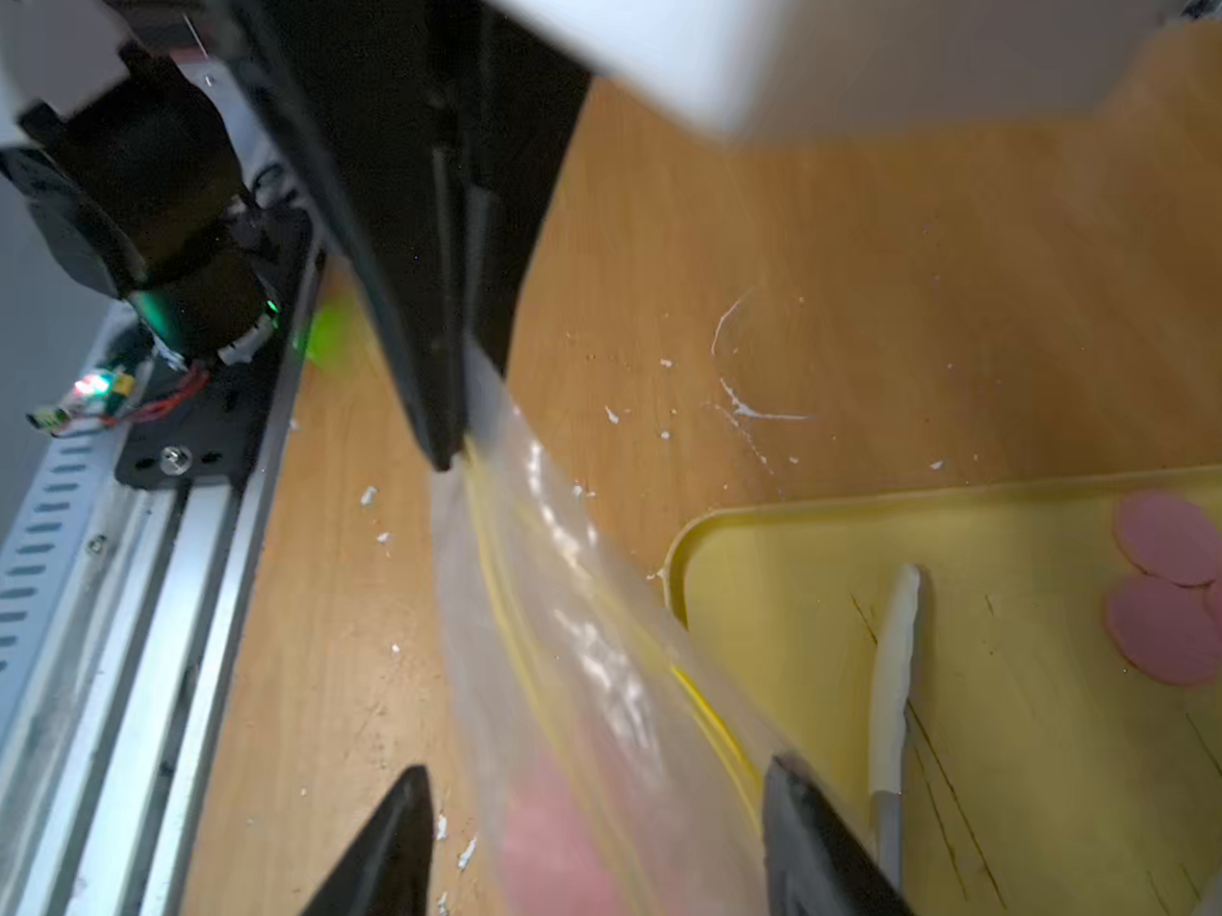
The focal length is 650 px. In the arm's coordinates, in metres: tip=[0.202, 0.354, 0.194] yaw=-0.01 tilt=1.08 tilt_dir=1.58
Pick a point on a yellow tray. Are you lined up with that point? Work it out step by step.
Yellow tray: at (1085, 778)
Where the gripper would land if it went straight down: (600, 868)
Offset right in the picture ≈ 0.188 m
Offset up in the picture ≈ 0.029 m
Picture right, in the arm's axes = (cos(yaw), sin(yaw)) = (cos(-0.01), sin(-0.01)) = (1.000, -0.010)
Picture up, in the arm's axes = (-sin(yaw), cos(yaw)) = (0.010, 1.000)
Move = offset right · picture right + offset up · picture up = 0.188 · (1.000, -0.010) + 0.029 · (0.010, 1.000) = (0.188, 0.027) m
Target = tip + move = (0.202, 0.354) + (0.188, 0.027) = (0.390, 0.381) m
Distance to move = √(0.188² + 0.027²) = 0.190 m
Lined up (within 0.02 m)? 0.190 ≥ 0.02, so no
